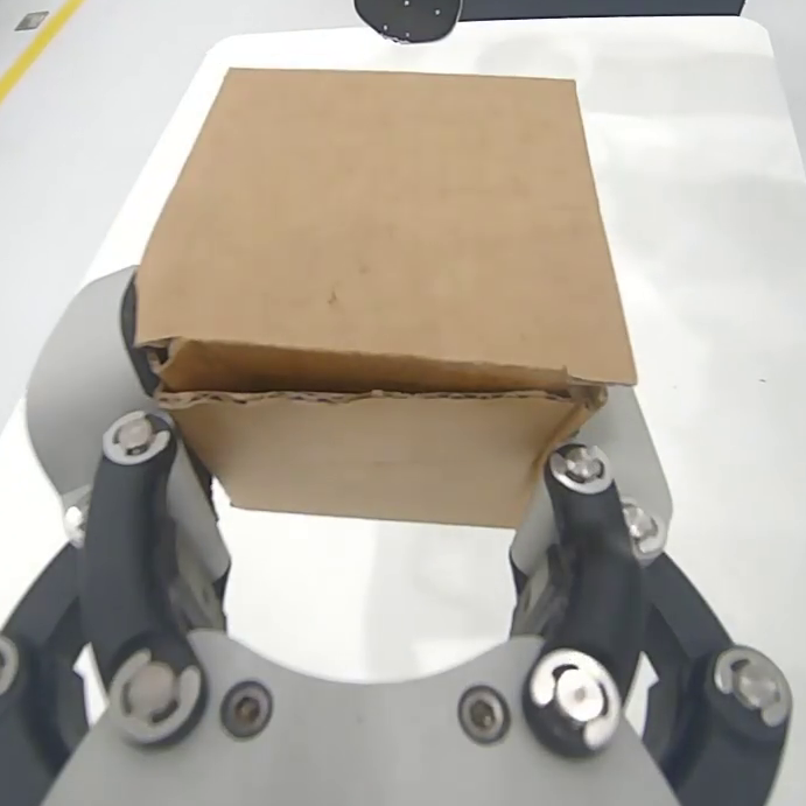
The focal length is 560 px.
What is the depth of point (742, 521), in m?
0.307
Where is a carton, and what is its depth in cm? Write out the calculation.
Location: (385, 225)
Opposite edges: (137, 286), (623, 307)
Apparent size = sqrt((623 - 137)^2 + (307 - 286)^2) = 486 px
Real size: about 7.9 cm
Depth = focal length * real size / apparent size = 560 * 7.9 / 486 = 9.1 cm
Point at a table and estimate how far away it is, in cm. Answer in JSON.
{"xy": [719, 280], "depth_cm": 39.1}
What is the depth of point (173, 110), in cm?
173.8
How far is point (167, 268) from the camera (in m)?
0.094
